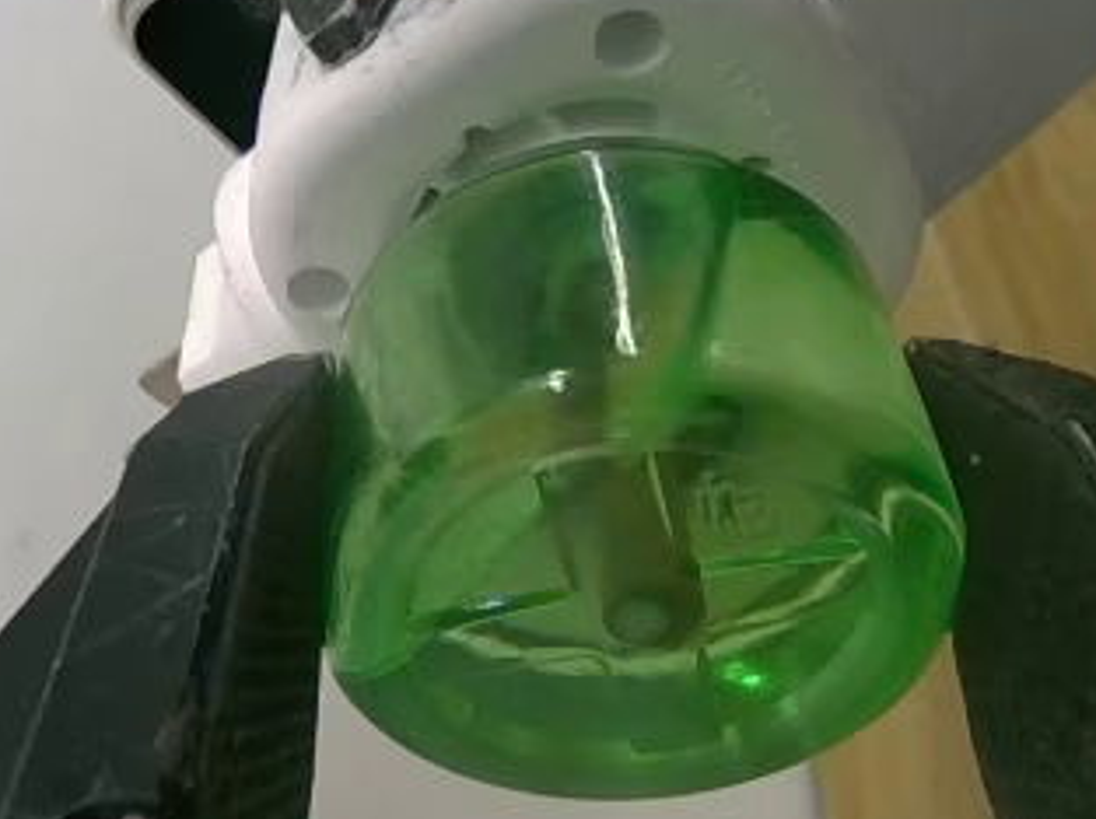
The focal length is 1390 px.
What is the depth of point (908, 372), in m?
0.091
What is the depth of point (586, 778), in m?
0.092
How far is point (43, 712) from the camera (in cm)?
6.3
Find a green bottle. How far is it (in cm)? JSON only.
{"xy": [653, 526], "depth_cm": 8.5}
